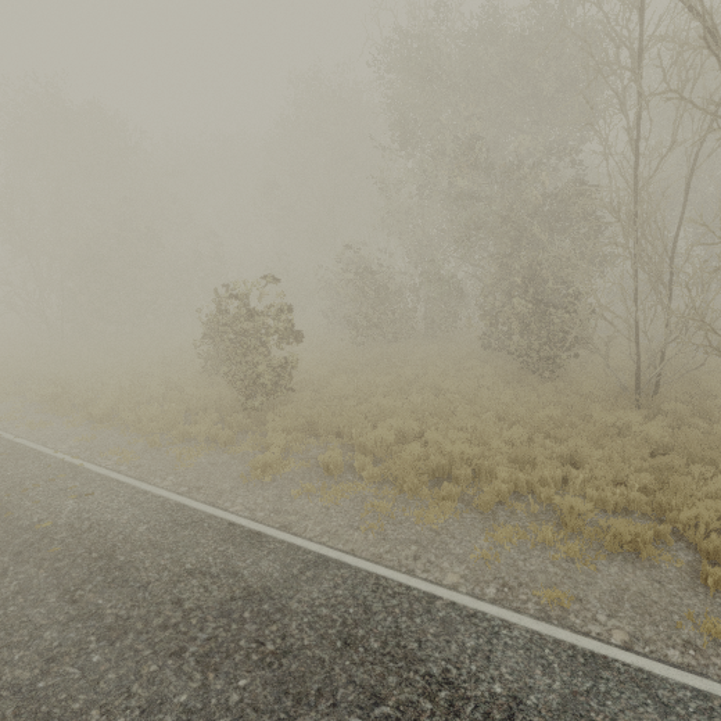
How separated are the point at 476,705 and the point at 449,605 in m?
1.28

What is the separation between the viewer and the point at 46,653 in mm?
4772

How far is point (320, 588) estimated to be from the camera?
5.55 meters

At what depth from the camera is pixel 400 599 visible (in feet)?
17.4

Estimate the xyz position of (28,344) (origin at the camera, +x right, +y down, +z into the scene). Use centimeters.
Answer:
(-1806, -83, 2529)

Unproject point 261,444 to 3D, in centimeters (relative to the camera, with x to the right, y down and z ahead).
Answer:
(-232, 201, 1062)

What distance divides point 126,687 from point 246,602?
1.38 m

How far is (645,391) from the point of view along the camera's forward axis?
41.0 feet

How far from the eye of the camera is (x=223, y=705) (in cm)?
407

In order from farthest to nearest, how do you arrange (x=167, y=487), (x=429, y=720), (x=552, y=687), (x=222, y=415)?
(x=222, y=415) > (x=167, y=487) > (x=552, y=687) > (x=429, y=720)

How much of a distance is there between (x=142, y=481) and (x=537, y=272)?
13105 mm

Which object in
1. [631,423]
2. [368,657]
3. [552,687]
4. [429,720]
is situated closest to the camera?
[429,720]

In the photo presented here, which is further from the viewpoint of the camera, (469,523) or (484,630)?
(469,523)

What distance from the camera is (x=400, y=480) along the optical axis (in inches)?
327

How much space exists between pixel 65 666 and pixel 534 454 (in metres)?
7.90

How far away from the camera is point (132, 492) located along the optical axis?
8312mm

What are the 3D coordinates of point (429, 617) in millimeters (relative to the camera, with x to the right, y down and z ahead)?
(803, 2969, 4993)

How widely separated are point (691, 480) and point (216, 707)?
821 cm

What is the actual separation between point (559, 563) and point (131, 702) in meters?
5.27

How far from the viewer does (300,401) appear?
1309 centimetres

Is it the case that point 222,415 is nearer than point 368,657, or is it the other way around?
point 368,657

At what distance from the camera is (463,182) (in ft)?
48.6
